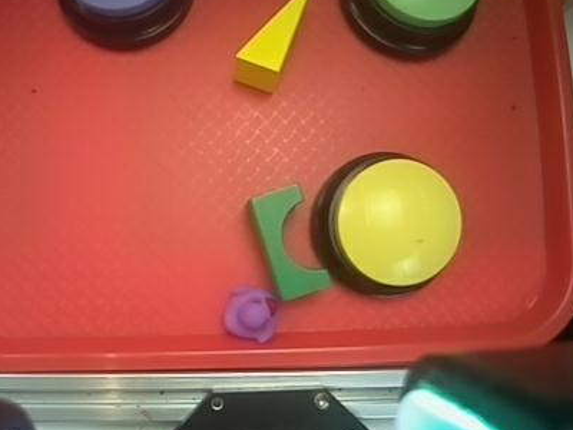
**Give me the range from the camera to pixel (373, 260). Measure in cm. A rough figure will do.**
27cm

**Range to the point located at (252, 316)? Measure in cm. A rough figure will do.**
26cm

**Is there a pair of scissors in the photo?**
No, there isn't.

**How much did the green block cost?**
The photo can't tell me that.

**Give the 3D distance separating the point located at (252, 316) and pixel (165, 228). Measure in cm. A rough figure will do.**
8cm

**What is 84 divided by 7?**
It's 12.

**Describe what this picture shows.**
A red tray holds some round coloured push buttons with black bases, a yellow wedge-shaped block, a green block with a curved cutout and a small purple toy.

